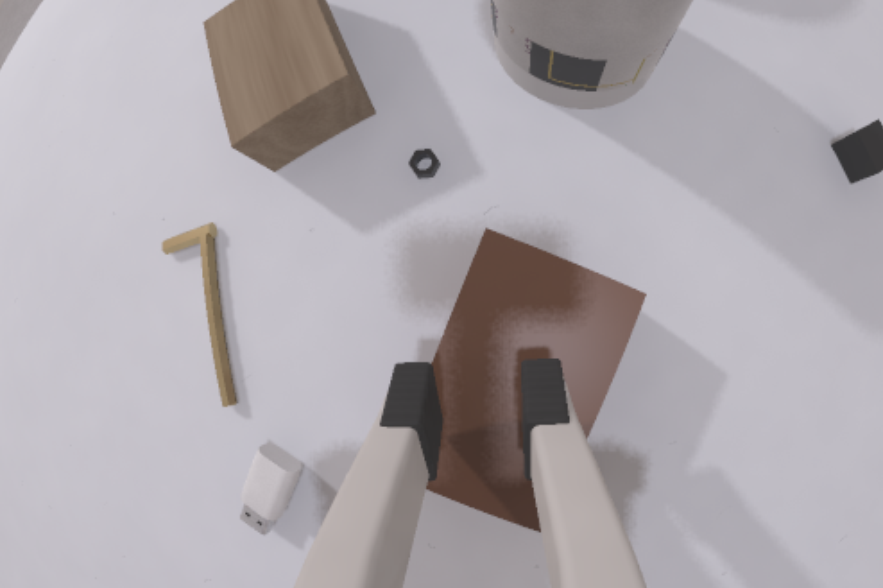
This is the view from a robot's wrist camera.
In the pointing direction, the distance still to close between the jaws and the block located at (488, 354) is 1.5 cm.
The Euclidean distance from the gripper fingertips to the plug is 9.9 cm.
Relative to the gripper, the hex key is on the left.
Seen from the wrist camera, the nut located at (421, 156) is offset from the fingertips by 2.3 cm to the left.
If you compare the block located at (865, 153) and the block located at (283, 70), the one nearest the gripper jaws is the block located at (283, 70).
